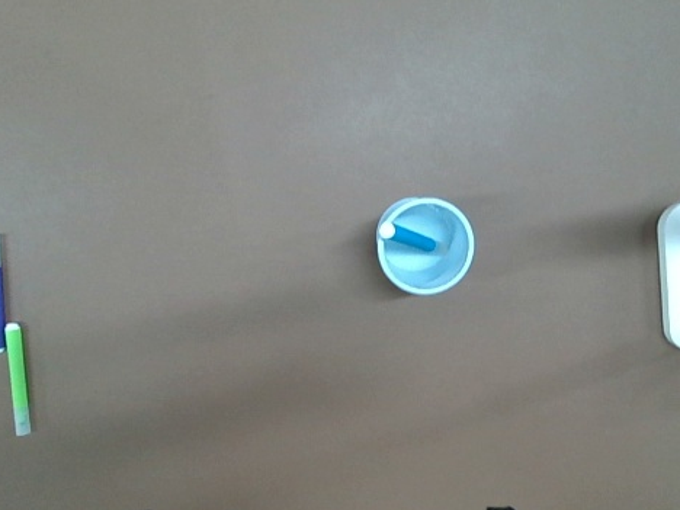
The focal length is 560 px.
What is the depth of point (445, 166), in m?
0.600
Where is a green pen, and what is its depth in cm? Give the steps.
Location: (13, 332)
Opposite edges: (12, 322), (23, 435)
Span in the image = sqrt((23 - 12)^2 + (435 - 322)^2) = 114 px
Physical span ≈ 13.4 cm
Depth = focal length * physical span / span in the image = 560 * 13.4 / 114 = 65.8 cm
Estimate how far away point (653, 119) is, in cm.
59.4
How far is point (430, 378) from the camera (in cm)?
65.0
